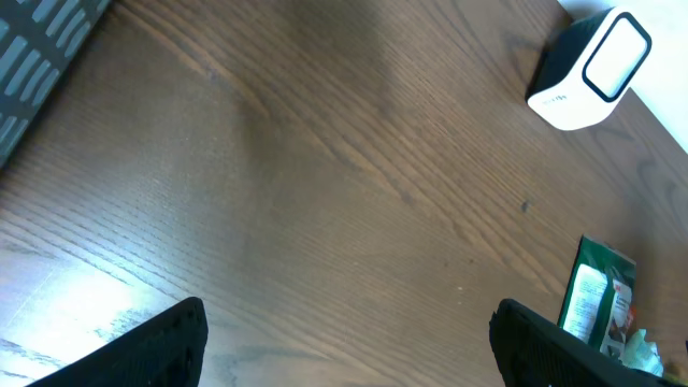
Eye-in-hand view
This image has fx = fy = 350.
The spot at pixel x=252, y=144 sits 318 mm from the camera.
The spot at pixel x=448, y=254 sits 417 mm from the camera.
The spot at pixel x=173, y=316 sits 80 mm from the camera.
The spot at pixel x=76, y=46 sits 250 mm from the camera.
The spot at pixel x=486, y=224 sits 439 mm from the camera.
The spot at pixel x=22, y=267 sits 253 mm from the camera.
